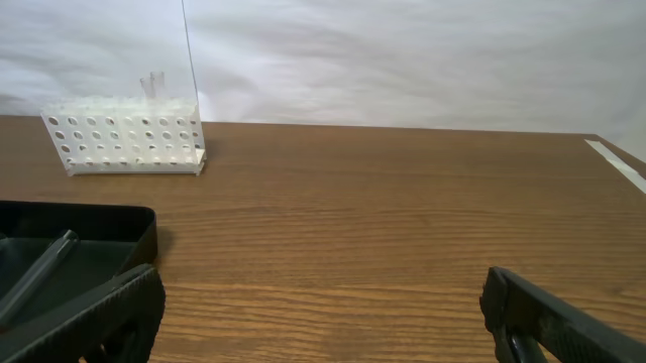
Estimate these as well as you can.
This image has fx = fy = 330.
The side-to-side move that centers the gripper on the stored tube at (40,264) is 266mm to the left.
Projected onto the approach axis, the distance from the fingertips to the stored tube at (40,264) comes to 156mm.
